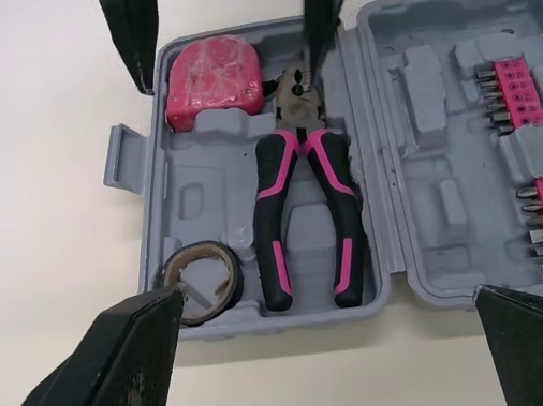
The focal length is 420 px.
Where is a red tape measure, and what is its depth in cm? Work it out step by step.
Pixel: (214, 86)
Edge pixels: (168, 92), (260, 68)
Apparent size = √((260 - 168)² + (92 - 68)²) = 95 px
Real size ≈ 5.8 cm
Depth = focal length × real size / apparent size = 420 × 5.8 / 95 = 25.6 cm
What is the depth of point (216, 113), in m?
0.246
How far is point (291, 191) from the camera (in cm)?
23.1
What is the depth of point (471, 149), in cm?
22.1
